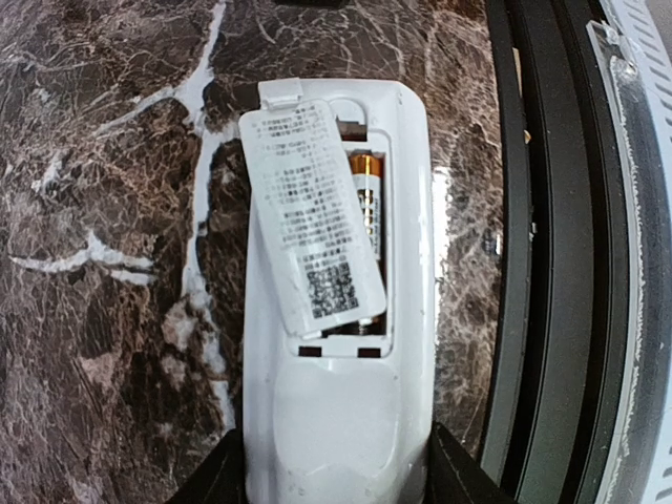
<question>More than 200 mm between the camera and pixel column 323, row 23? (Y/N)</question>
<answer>N.</answer>
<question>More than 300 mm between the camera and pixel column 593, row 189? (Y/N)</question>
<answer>N.</answer>
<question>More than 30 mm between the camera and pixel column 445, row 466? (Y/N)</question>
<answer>Y.</answer>
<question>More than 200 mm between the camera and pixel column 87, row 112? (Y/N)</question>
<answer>N.</answer>
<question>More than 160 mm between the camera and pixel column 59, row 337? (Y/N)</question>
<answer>N.</answer>
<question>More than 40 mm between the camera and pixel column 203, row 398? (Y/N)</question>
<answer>Y.</answer>
